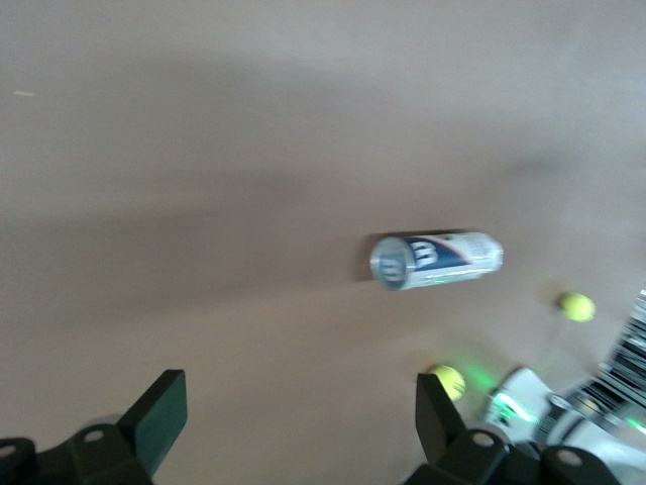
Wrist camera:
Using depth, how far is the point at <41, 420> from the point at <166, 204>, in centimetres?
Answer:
~27.0 cm
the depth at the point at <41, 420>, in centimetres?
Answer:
Roughly 41.3 cm from the viewpoint.
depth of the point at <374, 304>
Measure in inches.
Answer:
Approximately 24.5 in.
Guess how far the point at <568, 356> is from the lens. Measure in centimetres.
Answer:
The point at <568, 356> sits about 123.7 cm away.
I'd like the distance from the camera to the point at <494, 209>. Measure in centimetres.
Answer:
Maybe 68.5 cm.
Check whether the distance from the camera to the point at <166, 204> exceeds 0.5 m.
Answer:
no
